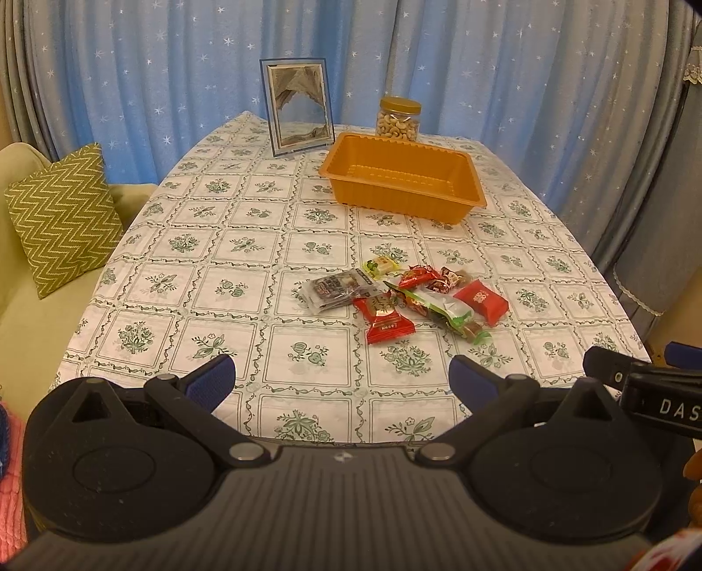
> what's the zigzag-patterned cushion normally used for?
It's for resting or leaning on when sitting on a seat.
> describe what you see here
A gripper faces a table with a floral-patterned cloth holding wrapped snacks, an orange bin, a jar and a silver frame, with blue curtains behind and a cushioned seat on the left.
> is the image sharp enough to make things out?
Yes, mostly sharp and evenly lit
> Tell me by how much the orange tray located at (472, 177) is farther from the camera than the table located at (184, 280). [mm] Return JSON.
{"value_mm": 155}
